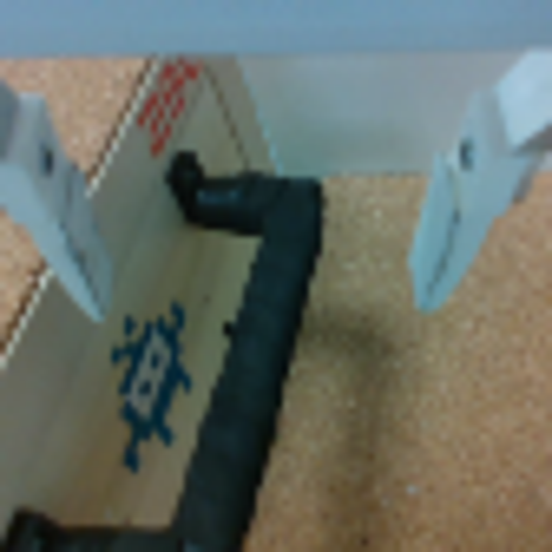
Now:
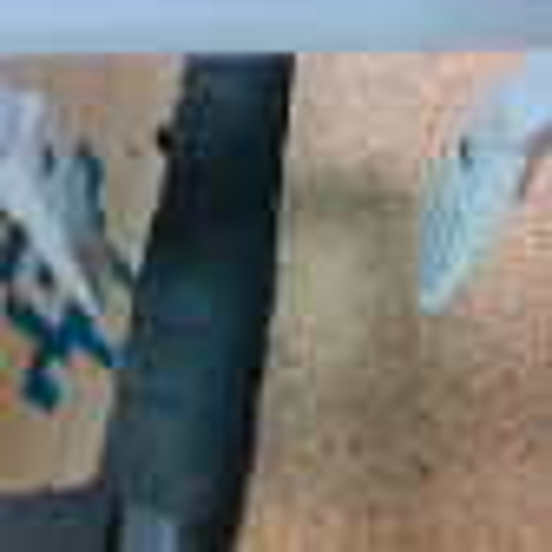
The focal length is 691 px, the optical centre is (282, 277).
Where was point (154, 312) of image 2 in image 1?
[213, 444]
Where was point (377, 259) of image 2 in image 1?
[360, 384]
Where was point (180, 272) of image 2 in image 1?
[230, 424]
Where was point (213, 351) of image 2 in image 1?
[241, 471]
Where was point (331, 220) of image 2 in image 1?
[333, 347]
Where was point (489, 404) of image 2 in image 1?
[417, 504]
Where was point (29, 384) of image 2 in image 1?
[127, 455]
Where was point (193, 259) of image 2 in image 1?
[237, 418]
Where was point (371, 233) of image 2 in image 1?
[359, 363]
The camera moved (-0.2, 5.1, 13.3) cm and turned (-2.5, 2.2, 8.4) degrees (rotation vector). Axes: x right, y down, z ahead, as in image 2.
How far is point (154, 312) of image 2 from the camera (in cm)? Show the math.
In image 1: (213, 444)
Lens distortion: small
With the camera's turn undone = (213, 444) rotated by (2.5, -2.2, -8.4) degrees = (210, 423)
Shift in y = 423 - 312 = 111 px
Pixels from centre = 423 - 277 = 146 px
Depth = (focal length * move down - pixels from centre * move ahead) / shift = (691 * 5.1 - 146 * 13.3) / 111 = (3524.1 - 1941.8) / 111 = 1582.3 / 111 = 14.3 cm
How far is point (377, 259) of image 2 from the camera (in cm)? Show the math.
In image 1: (360, 384)
Lens distortion: small
With the camera's turn undone = (360, 384) rotated by (2.5, -2.2, -8.4) degrees = (345, 343)
Shift in y = 343 - 259 = 84 px
Pixels from centre = 343 - 277 = 66 px
Depth = (focal length * move down - pixels from centre * move ahead) / shift = (691 * 5.1 - 66 * 13.3) / 84 = (3524.1 - 877.8) / 84 = 2646.3 / 84 = 31.5 cm
